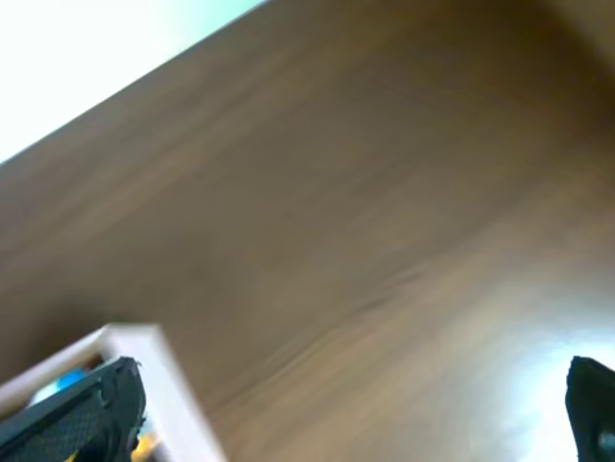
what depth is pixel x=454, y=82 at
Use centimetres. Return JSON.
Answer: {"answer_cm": 53.2}
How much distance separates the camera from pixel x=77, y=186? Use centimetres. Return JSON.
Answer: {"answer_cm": 54.1}
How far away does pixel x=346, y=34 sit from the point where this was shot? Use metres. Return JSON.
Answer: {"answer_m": 0.560}
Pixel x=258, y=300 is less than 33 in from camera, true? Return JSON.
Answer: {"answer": true}
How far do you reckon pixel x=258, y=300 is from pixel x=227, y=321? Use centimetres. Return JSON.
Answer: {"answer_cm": 4.2}
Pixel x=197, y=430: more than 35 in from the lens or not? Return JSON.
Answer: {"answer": false}
